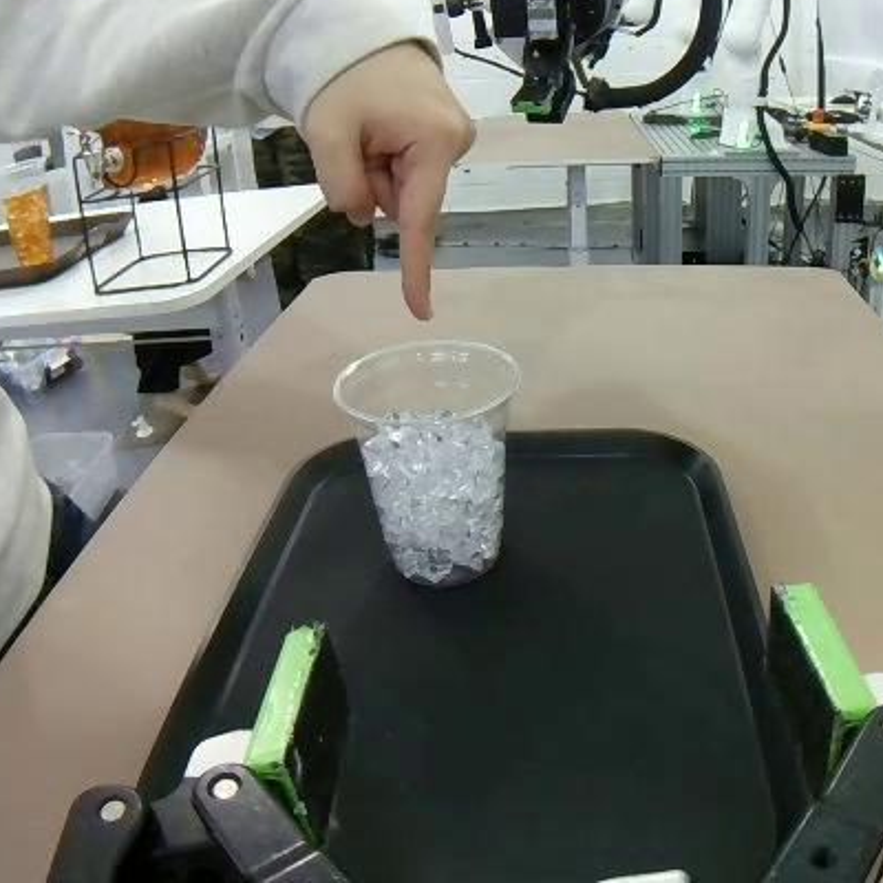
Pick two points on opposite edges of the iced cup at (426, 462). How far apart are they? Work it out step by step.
Physical span ~ 12.7 cm
Opposite edges: (426, 343), (426, 583)
Apparent span = 583 - 343 = 240 px
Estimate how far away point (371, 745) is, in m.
0.313
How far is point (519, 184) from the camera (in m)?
4.176
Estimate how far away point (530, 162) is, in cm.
228.1
